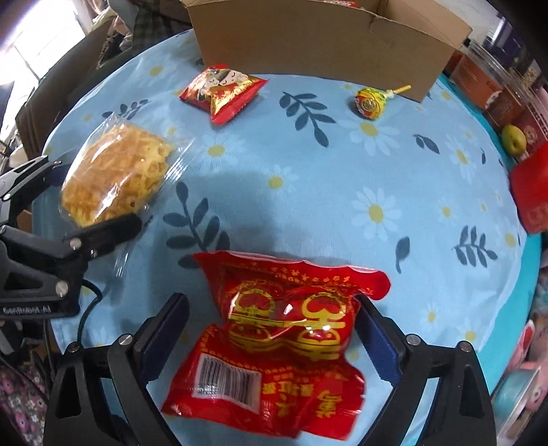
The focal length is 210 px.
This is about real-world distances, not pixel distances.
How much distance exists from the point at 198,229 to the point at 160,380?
0.108 meters

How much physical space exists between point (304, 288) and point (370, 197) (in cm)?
7.7

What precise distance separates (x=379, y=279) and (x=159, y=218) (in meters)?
0.138

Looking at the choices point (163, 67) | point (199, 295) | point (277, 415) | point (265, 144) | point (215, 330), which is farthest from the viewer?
point (163, 67)

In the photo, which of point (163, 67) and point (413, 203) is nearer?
point (413, 203)

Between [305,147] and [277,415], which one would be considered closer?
[277,415]

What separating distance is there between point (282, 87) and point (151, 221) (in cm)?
15.2

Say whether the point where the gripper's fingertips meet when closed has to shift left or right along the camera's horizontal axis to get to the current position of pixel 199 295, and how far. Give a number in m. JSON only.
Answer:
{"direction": "left", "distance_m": 0.043}

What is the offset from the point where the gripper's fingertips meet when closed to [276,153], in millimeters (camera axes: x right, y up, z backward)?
(3, 91, -6)

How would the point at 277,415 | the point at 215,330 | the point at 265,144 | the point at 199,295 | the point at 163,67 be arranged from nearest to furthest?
the point at 277,415 < the point at 215,330 < the point at 199,295 < the point at 265,144 < the point at 163,67

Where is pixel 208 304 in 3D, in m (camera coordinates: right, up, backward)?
(-0.036, -0.041, -0.115)

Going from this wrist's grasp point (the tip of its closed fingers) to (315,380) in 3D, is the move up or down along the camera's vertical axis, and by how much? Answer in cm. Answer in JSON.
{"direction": "down", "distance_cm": 2.7}

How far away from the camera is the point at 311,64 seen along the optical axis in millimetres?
142

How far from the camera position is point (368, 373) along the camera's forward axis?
101mm

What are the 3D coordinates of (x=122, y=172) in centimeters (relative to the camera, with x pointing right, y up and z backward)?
(-9.5, 4.0, -10.7)

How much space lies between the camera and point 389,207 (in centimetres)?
12.4

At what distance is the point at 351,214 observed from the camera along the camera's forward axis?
0.407ft

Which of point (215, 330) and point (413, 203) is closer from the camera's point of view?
point (215, 330)

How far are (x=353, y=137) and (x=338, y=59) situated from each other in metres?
0.080

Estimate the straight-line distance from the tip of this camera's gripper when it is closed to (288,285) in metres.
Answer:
0.036

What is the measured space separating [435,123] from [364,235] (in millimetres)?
159

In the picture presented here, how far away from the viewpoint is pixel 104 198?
0.101 m

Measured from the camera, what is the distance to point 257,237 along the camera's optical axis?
12.3 centimetres

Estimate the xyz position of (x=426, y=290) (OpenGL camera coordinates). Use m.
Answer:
(0.106, -0.038, -0.111)

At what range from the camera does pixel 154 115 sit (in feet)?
0.487

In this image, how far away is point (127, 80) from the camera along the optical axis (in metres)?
0.158

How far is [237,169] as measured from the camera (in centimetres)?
13.3
